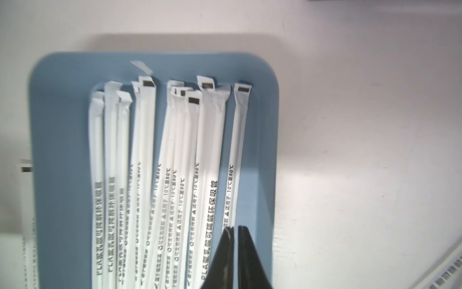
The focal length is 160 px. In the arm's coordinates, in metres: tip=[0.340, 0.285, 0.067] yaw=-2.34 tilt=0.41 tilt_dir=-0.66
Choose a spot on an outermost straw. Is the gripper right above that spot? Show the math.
Outermost straw: pixel (237, 150)
Spot straight below the gripper: (234, 198)
Error right in the image ≈ 0.003 m
Error up in the image ≈ 0.042 m
Image right, in the arm's axes = (cos(yaw), sin(yaw)) = (cos(-2.34), sin(-2.34)) = (-0.696, -0.718)
Image up, in the arm's axes = (-sin(yaw), cos(yaw)) = (0.718, -0.696)
Move = error right * image right + error up * image up = 0.003 * (-0.696, -0.718) + 0.042 * (0.718, -0.696) = (0.028, -0.031) m
Target = tip + move = (0.340, 0.285) + (0.028, -0.031) = (0.368, 0.254) m
Length of the move = sqrt(0.028^2 + (-0.031)^2) = 0.042 m
Lined up (within 0.02 m)? 0.042 >= 0.02, so no
